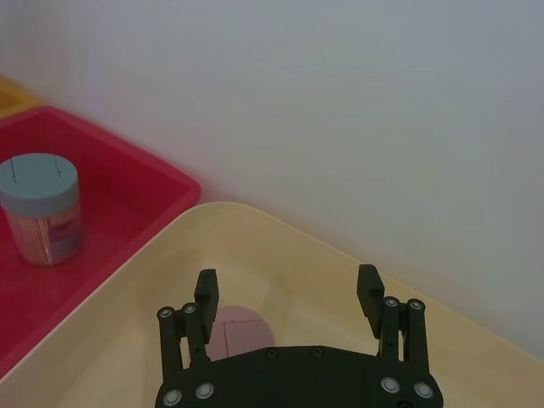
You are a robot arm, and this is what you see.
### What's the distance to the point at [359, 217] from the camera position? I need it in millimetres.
Around 279 mm

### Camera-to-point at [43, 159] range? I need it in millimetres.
Around 239 mm

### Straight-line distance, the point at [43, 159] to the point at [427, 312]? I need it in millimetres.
Around 307 mm

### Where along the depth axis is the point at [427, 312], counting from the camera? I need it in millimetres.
Around 255 mm

